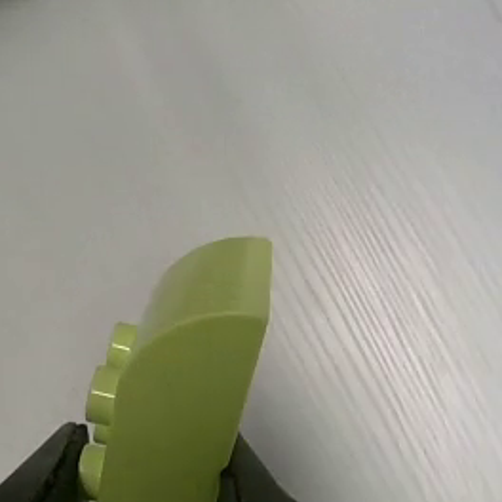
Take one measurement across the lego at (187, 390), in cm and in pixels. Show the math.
True span ≈ 2.4 cm
Edges: (104, 367), (243, 406)
Span in the image = sqrt((243 - 104)^2 + (406 - 367)^2) = 144 px
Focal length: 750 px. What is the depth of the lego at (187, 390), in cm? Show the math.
Distance = focal length * true span / span in the image = 750 * 2.4 / 144 = 12.5 cm
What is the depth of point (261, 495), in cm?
10.5
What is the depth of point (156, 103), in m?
0.279
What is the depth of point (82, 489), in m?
0.127
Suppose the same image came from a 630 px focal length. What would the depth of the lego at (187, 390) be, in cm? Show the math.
Distance = focal length * true span / span in the image = 630 * 2.4 / 144 = 10.5 cm
